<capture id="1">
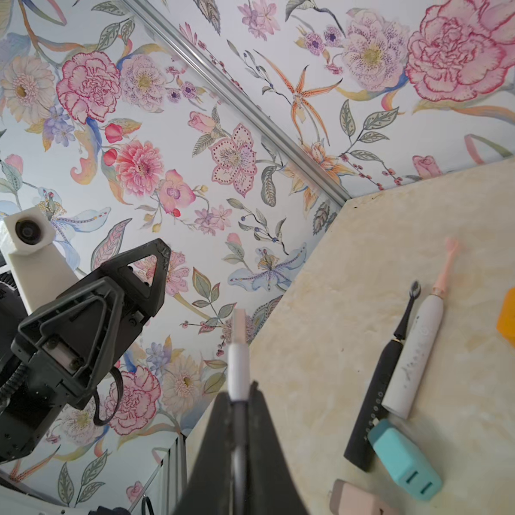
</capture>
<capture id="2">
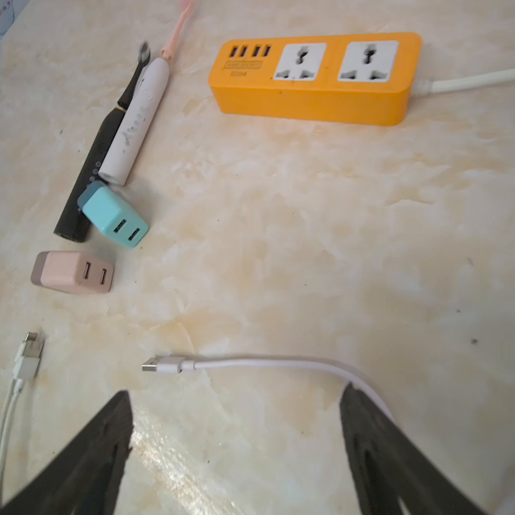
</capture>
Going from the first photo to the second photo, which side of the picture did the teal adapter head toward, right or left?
Left
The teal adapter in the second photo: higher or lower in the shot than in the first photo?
Higher
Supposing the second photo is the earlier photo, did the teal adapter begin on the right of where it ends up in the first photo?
No
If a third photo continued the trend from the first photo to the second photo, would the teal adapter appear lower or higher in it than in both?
Higher
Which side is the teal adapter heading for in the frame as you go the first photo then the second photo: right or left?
Left
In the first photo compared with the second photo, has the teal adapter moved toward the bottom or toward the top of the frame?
Toward the bottom
